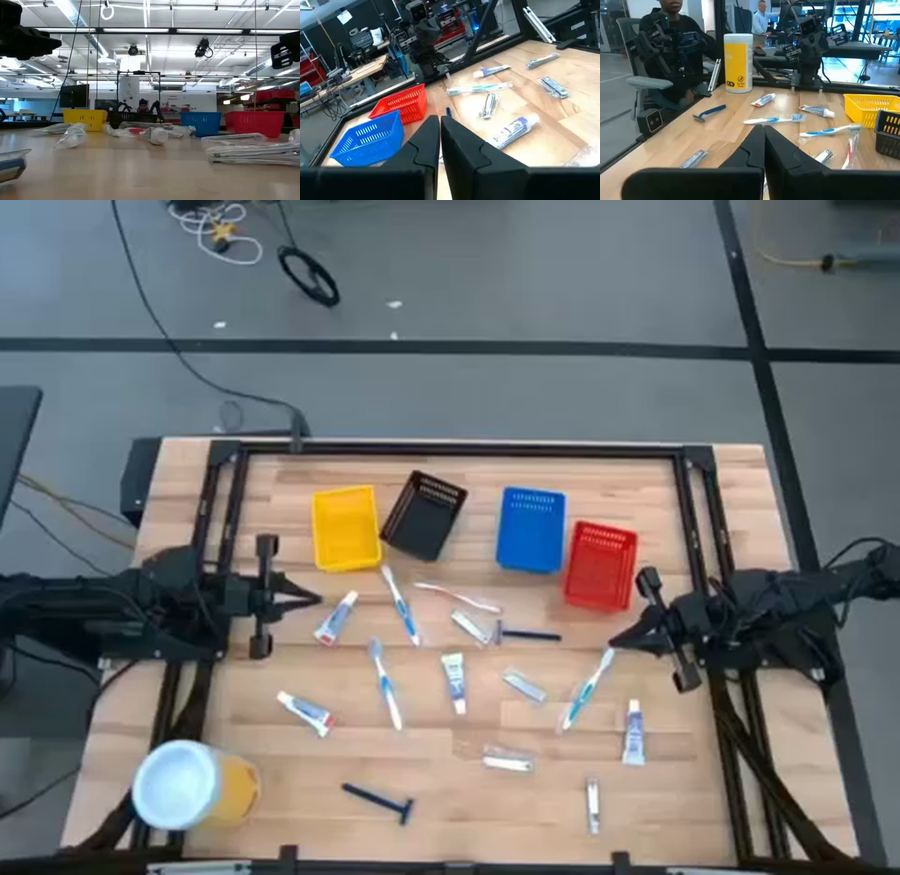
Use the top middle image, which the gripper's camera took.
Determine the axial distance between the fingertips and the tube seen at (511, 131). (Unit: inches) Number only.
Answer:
7.8
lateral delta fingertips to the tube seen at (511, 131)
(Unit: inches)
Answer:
right: 5.2
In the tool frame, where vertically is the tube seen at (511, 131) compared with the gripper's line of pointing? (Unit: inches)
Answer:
down: 4.8
